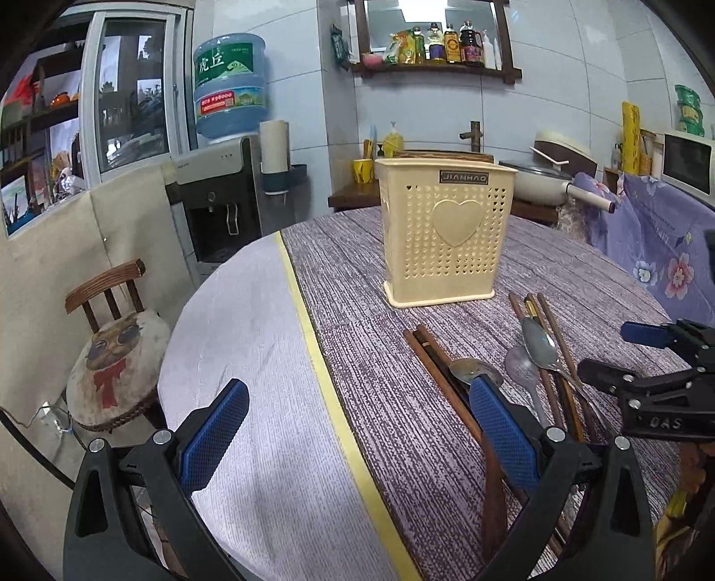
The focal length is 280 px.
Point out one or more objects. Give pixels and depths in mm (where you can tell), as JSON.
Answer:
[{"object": "wooden-handled spoon", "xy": [468, 371], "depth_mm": 202}, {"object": "cloth", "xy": [322, 371], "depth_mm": 228}, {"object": "large spoon", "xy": [540, 349], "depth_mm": 201}, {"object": "wooden chair", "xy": [112, 349]}]

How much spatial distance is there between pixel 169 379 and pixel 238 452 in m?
0.123

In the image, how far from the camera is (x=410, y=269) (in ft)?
0.914

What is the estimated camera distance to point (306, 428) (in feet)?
0.588

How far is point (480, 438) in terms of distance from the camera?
0.520 feet

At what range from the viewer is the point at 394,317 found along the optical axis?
285mm

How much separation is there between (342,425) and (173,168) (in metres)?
0.986

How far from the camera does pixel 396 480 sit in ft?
0.467

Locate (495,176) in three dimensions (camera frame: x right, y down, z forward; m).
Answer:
(0.135, -0.121, 0.225)

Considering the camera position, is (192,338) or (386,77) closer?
(192,338)

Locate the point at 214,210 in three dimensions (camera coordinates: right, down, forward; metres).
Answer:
(-0.488, -0.305, 0.805)

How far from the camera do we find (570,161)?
720mm

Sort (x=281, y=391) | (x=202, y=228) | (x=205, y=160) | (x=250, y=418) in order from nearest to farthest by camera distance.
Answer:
(x=250, y=418)
(x=281, y=391)
(x=205, y=160)
(x=202, y=228)

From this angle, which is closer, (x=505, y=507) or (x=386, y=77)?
(x=505, y=507)

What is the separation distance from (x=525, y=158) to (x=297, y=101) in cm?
102.0

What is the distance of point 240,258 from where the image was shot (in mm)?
453

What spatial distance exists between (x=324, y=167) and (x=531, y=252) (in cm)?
75.4

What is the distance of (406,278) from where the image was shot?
11.22 inches
